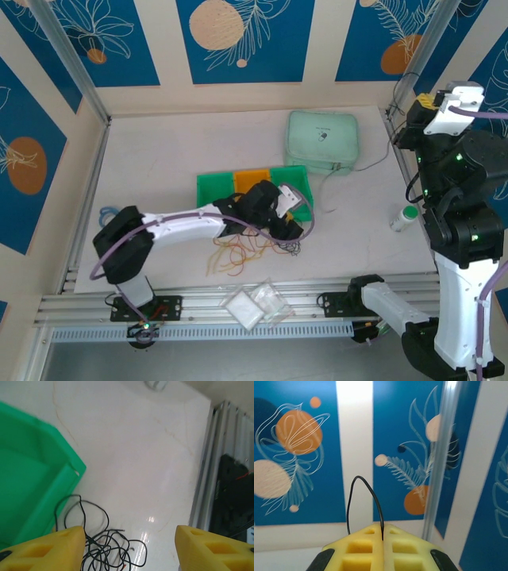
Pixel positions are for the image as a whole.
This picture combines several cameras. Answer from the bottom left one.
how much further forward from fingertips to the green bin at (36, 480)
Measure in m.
approx. 0.10 m
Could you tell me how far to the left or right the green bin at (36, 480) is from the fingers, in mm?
left by 118 mm
